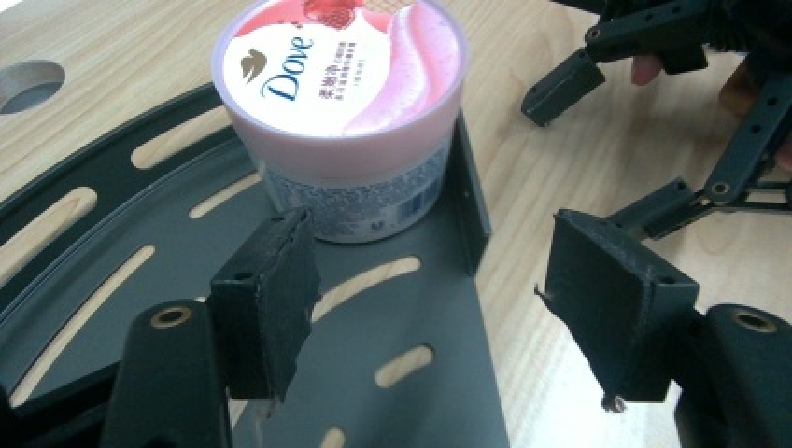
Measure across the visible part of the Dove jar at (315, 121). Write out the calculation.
True size ~ 8.0 cm
Edge pixels: (232, 121), (454, 121)
Size in pixels = 454 - 232 = 222 px
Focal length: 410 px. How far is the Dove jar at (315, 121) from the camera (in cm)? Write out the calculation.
Depth = focal length * true size / size in pixels = 410 * 8.0 / 222 = 14.8 cm
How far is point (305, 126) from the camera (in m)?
0.13
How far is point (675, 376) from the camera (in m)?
0.07
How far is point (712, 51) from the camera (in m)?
0.27
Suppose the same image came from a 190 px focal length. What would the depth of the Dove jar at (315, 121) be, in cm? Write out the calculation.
Depth = focal length * true size / size in pixels = 190 * 8.0 / 222 = 6.8 cm
